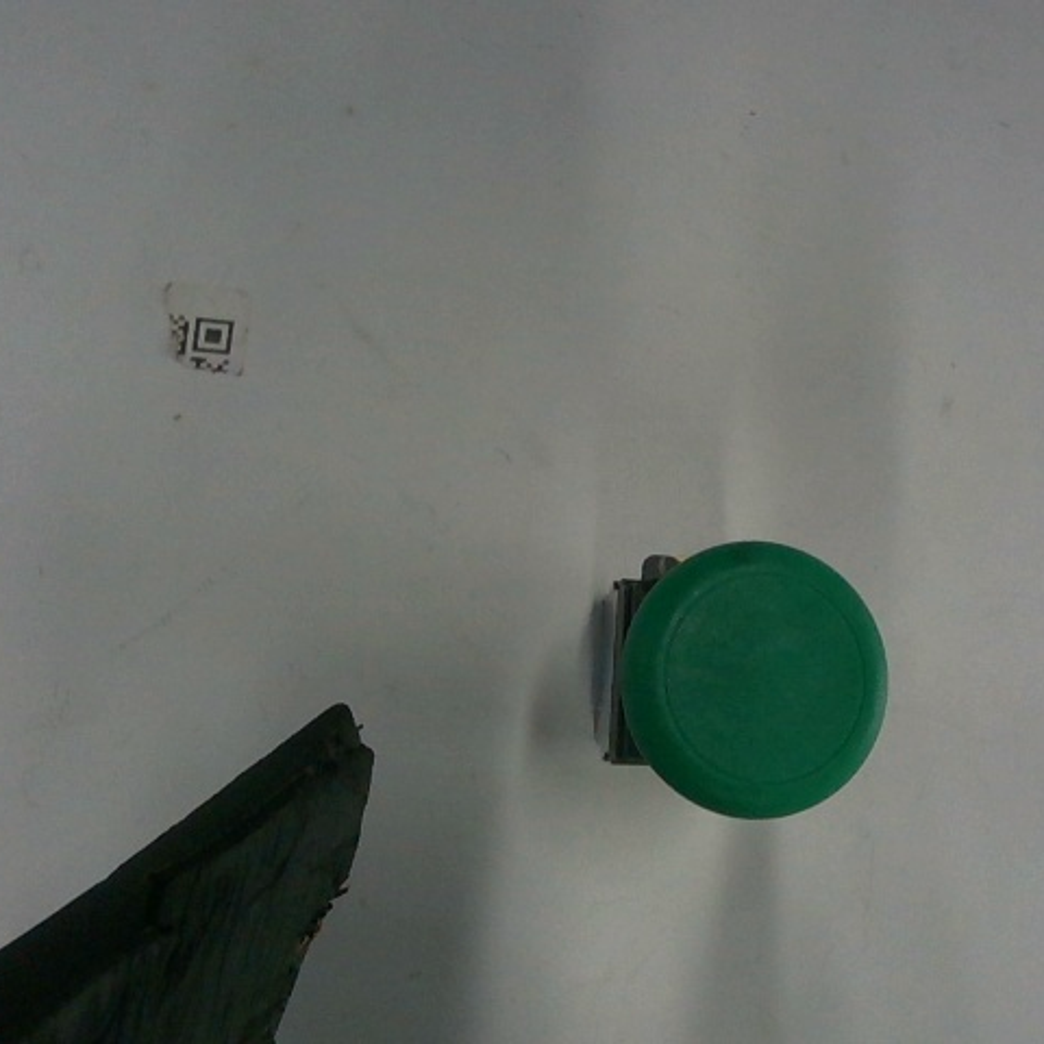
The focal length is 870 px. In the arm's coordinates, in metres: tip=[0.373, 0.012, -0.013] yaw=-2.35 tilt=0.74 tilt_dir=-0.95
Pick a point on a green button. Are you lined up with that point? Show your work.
Green button: at (755, 681)
Where the gripper would land if it went straight down: (696, 732)
Offset right in the image ≈ 0.007 m
Offset up in the image ≈ 0.007 m
Image right, in the arm's axes = (cos(yaw), sin(yaw)) = (cos(-2.35), sin(-2.35)) = (-0.703, -0.711)
Image up, in the arm's axes = (-sin(yaw), cos(yaw)) = (0.711, -0.703)
Move = offset right × image right + offset up × image up = 0.007 × (-0.703, -0.711) + 0.007 × (0.711, -0.703) = (0.000, -0.010) m
Target = tip + move = (0.373, 0.012) + (0.000, -0.010) = (0.373, 0.002) m
Length of the move = √(0.000² + (-0.010)²) = 0.010 m
Lined up (within 0.02 m)? 0.010 < 0.02, so yes
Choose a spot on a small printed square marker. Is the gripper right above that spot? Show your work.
Small printed square marker: at (209, 336)
Where the gripper would land if it went straight down: (696, 732)
Offset right in the image ≈ -0.093 m
Offset up in the image ≈ 0.081 m
Image right, in the arm's axes = (cos(yaw), sin(yaw)) = (cos(-2.35), sin(-2.35)) = (-0.703, -0.711)
Image up, in the arm's axes = (-sin(yaw), cos(yaw)) = (0.711, -0.703)
Move = offset right × image right + offset up × image up = -0.093 × (-0.703, -0.711) + 0.081 × (0.711, -0.703) = (0.123, 0.009) m
Target = tip + move = (0.373, 0.012) + (0.123, 0.009) = (0.496, 0.021) m
Length of the move = √(0.123² + 0.009²) = 0.123 m
Lined up (within 0.02 m)? 0.123 ≥ 0.02, so no
